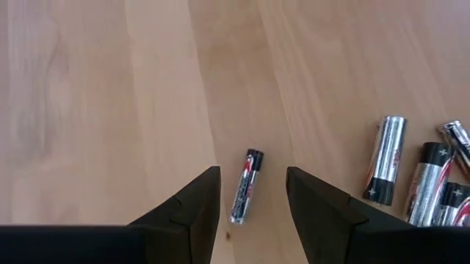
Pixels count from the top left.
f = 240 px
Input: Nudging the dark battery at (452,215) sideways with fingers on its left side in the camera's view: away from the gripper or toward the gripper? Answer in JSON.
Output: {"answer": "away from the gripper"}
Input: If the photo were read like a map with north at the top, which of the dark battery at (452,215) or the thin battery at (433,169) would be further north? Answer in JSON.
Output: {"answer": "the thin battery"}
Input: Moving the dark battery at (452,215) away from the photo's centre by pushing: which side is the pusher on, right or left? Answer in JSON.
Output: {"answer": "left"}
